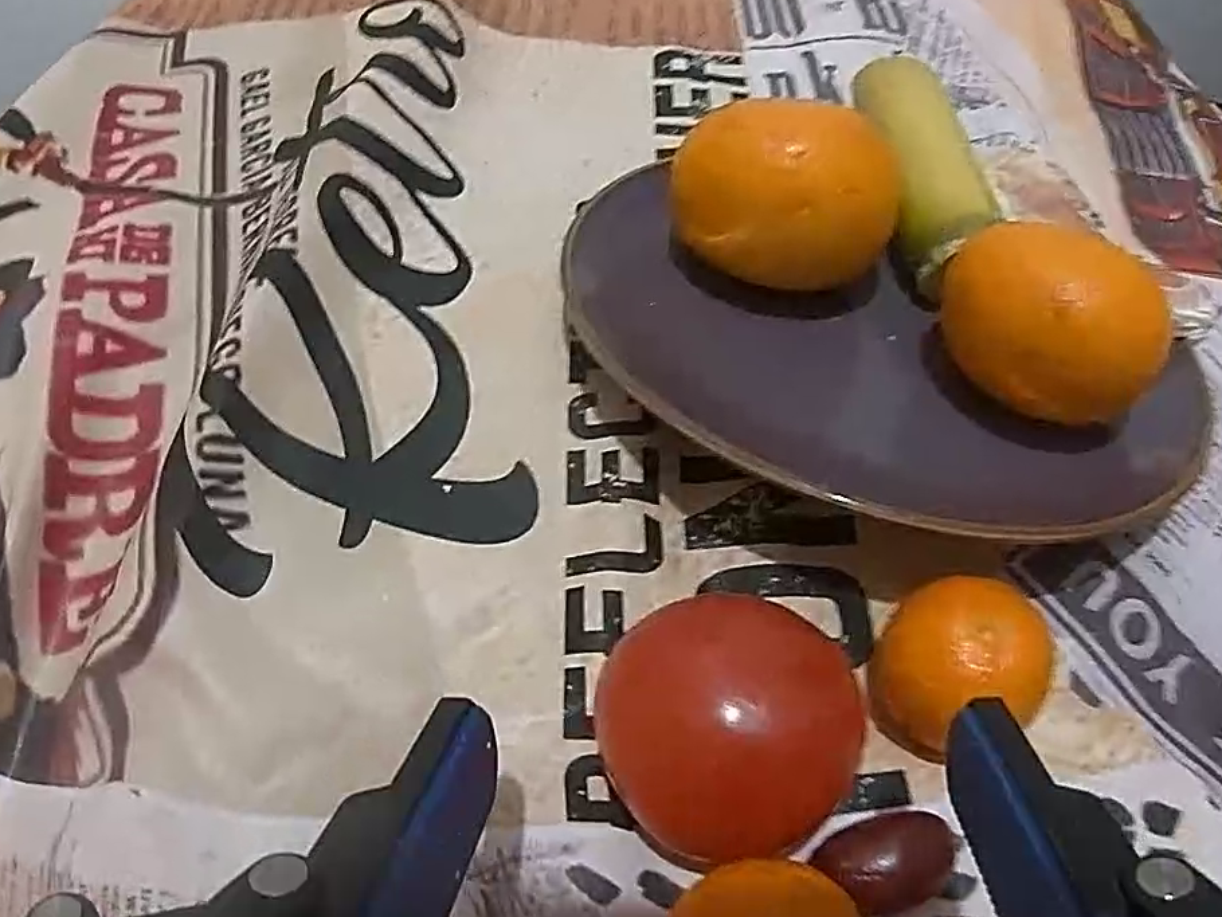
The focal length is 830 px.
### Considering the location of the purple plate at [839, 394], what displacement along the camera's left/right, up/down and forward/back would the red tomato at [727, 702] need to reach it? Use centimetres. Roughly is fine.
3 centimetres to the right, then 6 centimetres up, then 8 centimetres forward

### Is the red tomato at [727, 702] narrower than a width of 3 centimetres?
nope

